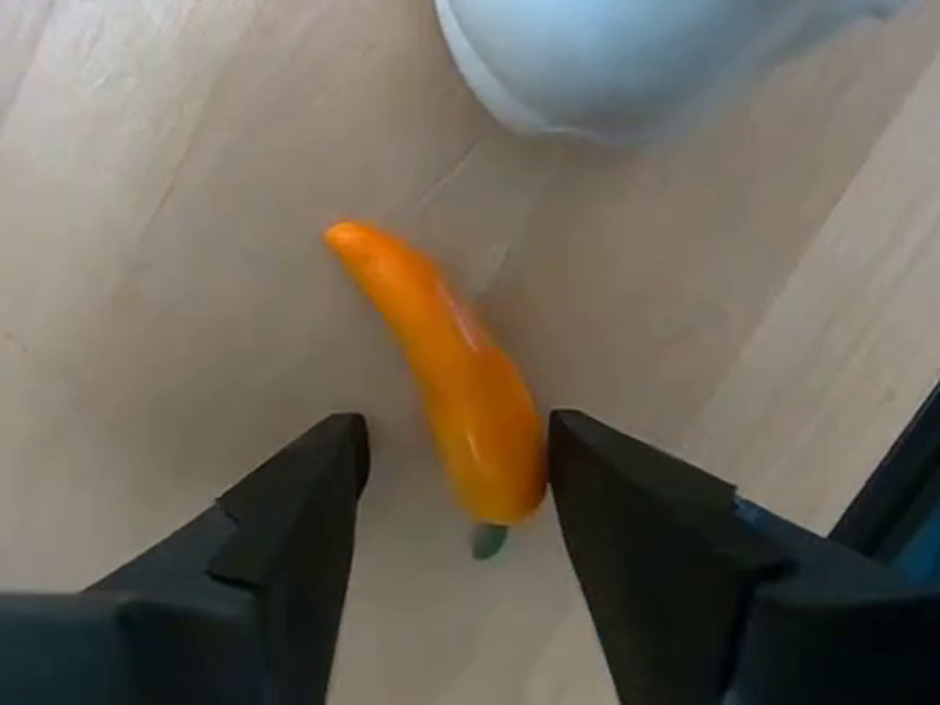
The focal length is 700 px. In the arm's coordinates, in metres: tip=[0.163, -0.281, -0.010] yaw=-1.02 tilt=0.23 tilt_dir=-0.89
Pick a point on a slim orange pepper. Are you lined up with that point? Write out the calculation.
Slim orange pepper: at (439, 372)
Going straight down, the gripper lands at: (445, 448)
Gap right in the image ≈ -0.003 m
Gap up in the image ≈ 0.016 m
Image right, in the arm's axes = (cos(yaw), sin(yaw)) = (cos(-1.02), sin(-1.02)) = (0.523, -0.852)
Image up, in the arm's axes = (-sin(yaw), cos(yaw)) = (0.852, 0.523)
Move = gap right × image right + gap up × image up = -0.003 × (0.523, -0.852) + 0.016 × (0.852, 0.523) = (0.012, 0.011) m
New position = tip + move = (0.163, -0.281) + (0.012, 0.011) = (0.175, -0.270) m
Distance to move = √(0.012² + 0.011²) = 0.016 m
Lined up (within 0.02 m)? 0.016 < 0.02, so yes
